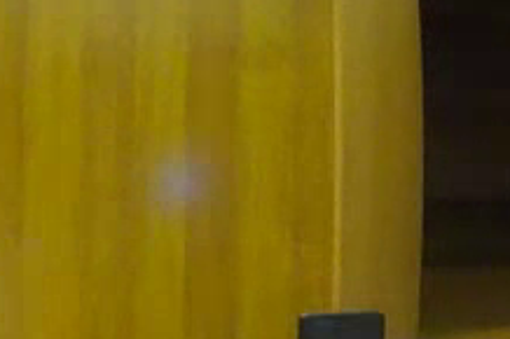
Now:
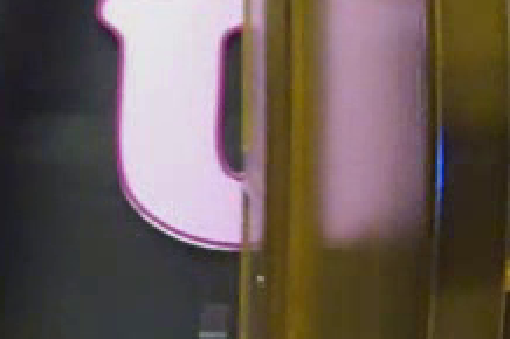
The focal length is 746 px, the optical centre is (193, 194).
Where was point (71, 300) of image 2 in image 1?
out of view
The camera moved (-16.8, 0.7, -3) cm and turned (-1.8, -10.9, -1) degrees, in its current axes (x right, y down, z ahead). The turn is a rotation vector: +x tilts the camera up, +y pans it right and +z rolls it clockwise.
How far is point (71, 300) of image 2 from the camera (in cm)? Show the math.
Match in image 1: out of view, so can't triangulate
Depth ≈ 74.0 cm
